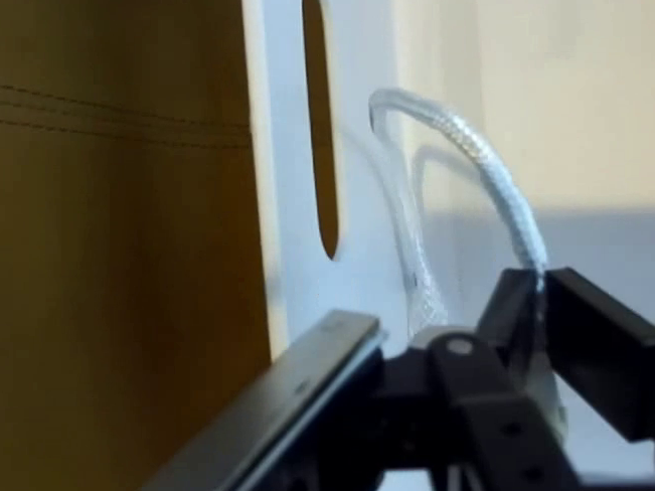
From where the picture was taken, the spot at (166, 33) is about 314 mm away.
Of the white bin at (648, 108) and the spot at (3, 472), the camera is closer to the spot at (3, 472).
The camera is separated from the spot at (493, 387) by 109 mm.
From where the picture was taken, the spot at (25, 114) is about 245 mm away.
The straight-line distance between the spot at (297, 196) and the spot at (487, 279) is 146 mm.
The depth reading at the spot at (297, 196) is 235 mm.
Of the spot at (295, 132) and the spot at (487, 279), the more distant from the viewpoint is the spot at (487, 279).
